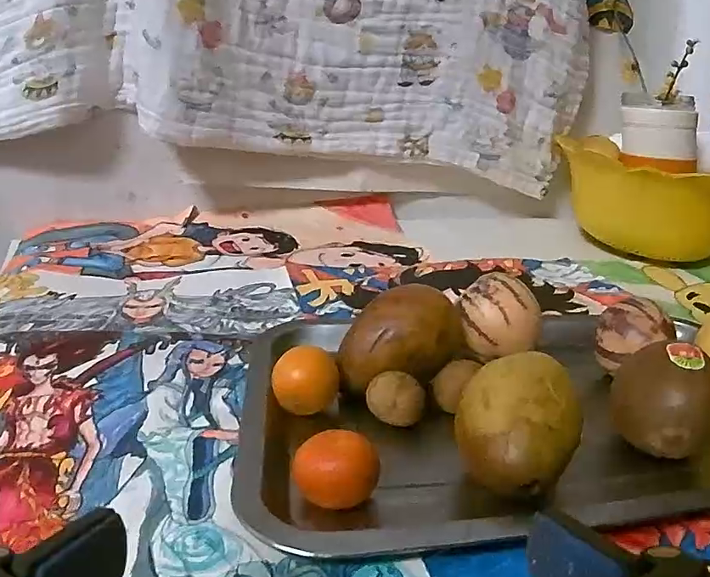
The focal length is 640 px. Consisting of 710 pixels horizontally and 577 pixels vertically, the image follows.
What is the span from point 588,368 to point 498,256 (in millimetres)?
224

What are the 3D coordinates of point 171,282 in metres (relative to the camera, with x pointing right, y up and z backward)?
(-0.141, 0.006, -0.470)

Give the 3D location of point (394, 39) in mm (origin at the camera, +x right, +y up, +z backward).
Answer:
(40, 244, -581)

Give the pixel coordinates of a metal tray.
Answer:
(407, 521)

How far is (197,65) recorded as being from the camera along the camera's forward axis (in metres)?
0.507

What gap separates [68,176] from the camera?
57.2cm

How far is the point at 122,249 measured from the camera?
0.536m

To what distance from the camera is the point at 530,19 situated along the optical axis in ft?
1.935

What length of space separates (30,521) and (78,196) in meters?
0.435

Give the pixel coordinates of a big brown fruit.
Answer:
(519, 423)

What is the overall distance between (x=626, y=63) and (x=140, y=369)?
1.948 ft

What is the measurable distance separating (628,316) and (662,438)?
92 mm

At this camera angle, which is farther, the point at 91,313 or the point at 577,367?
the point at 91,313

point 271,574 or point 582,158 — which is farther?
point 582,158

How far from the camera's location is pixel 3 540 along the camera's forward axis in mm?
203

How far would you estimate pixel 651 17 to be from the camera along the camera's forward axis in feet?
2.151

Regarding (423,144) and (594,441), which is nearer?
(594,441)

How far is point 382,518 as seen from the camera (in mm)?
233

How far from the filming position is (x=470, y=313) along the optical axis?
343 mm
